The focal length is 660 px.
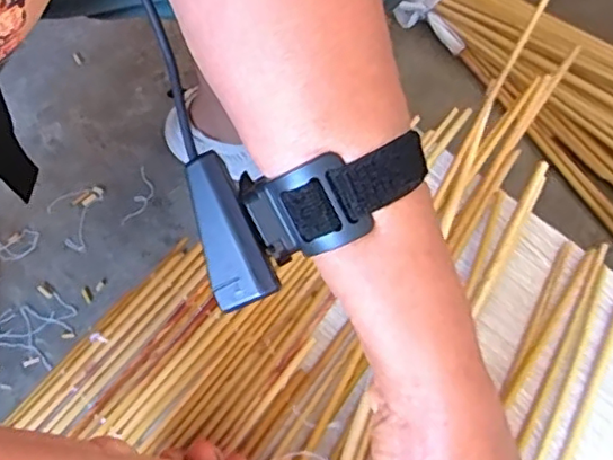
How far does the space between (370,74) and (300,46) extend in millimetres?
30

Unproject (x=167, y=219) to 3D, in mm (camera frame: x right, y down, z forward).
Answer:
(-159, -13, 723)

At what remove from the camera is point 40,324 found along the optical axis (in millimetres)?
672

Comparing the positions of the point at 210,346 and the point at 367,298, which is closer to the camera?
the point at 367,298

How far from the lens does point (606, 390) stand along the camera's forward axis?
40.2 cm

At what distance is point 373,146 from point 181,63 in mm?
567

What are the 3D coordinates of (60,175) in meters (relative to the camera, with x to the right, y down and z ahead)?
(-0.286, -0.063, 0.722)

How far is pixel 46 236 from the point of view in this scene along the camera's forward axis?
70.1cm

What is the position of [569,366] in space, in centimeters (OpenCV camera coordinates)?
(14.4, 7.4, 40.3)

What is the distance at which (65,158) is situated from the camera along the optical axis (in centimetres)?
72.8

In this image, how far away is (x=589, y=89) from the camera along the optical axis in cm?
79.1

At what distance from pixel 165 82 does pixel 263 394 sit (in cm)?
50.3

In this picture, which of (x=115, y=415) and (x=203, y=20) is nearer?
(x=203, y=20)

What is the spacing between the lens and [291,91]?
0.811ft

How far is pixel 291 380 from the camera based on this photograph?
372 millimetres

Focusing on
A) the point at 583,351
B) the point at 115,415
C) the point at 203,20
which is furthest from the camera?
the point at 583,351

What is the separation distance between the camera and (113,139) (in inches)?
29.24

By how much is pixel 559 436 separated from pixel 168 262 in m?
0.235

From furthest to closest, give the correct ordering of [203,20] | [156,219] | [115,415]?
[156,219] → [115,415] → [203,20]

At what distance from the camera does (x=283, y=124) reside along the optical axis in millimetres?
255

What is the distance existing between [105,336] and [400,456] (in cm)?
17.8
